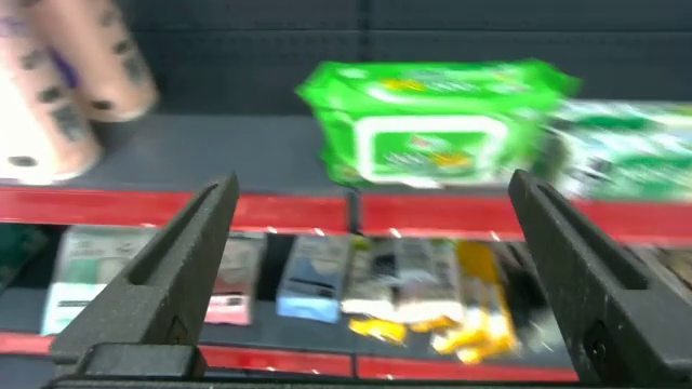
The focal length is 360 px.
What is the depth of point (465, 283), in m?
0.691
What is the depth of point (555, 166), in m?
0.333
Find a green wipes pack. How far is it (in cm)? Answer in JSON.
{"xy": [430, 124], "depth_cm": 28.4}
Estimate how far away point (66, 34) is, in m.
0.375
